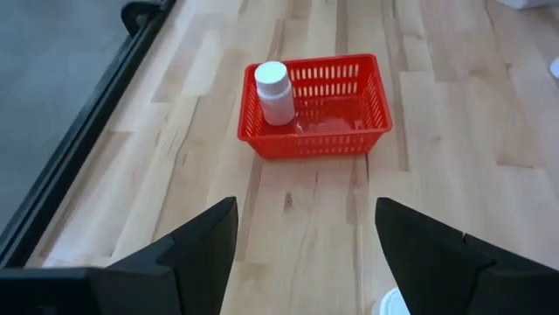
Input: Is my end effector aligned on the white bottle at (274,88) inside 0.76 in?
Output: No.
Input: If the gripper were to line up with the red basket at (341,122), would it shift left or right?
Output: Right.
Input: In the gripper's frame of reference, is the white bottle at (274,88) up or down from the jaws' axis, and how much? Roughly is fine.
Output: Up 1 in.
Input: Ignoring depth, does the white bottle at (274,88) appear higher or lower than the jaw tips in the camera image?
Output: Higher.
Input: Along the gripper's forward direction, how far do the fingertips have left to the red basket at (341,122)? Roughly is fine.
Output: 10 in.
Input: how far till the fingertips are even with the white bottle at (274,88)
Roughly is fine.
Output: 9 in.
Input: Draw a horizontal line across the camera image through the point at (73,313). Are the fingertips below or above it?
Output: Above.
